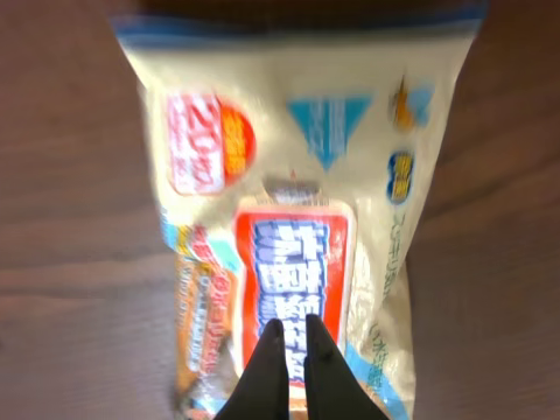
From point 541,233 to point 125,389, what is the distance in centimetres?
24.4

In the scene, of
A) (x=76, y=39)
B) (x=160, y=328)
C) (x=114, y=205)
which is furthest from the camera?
(x=160, y=328)

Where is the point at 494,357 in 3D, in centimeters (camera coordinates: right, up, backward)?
(12.3, -8.5, -21.5)

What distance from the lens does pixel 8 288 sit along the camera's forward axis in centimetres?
19.9

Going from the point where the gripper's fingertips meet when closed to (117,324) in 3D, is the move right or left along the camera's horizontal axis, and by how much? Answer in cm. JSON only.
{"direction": "left", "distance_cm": 8.9}

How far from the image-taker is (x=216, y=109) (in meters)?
0.140

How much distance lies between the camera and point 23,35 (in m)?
0.164

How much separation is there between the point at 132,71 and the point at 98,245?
8.8cm

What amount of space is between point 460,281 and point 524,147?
7.5cm

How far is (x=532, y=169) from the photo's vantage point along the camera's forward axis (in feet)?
0.603

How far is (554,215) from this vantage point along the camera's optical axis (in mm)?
191

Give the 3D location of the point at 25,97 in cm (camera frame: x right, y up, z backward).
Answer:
(-11.6, 5.1, -17.2)

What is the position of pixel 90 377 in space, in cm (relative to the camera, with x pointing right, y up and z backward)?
(-10.8, -9.6, -21.6)

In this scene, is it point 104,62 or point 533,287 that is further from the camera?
point 533,287

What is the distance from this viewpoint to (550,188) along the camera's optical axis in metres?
0.187

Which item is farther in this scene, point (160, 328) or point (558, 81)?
point (160, 328)

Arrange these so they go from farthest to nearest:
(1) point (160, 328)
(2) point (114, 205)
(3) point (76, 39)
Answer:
(1) point (160, 328), (2) point (114, 205), (3) point (76, 39)

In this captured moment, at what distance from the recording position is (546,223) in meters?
0.192

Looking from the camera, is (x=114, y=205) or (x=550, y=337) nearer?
(x=114, y=205)

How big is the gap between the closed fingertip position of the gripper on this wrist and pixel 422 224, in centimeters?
12.3

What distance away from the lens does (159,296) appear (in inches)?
7.95

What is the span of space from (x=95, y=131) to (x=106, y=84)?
0.022 m

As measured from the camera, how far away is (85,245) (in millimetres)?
193

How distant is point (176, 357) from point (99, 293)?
0.055 metres

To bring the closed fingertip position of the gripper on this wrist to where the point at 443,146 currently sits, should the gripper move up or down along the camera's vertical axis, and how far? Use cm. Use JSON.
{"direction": "up", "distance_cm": 6.5}

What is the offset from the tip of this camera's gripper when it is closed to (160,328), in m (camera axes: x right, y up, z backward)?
(-0.066, -0.030, -0.112)

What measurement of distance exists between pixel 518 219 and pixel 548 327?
7.0cm
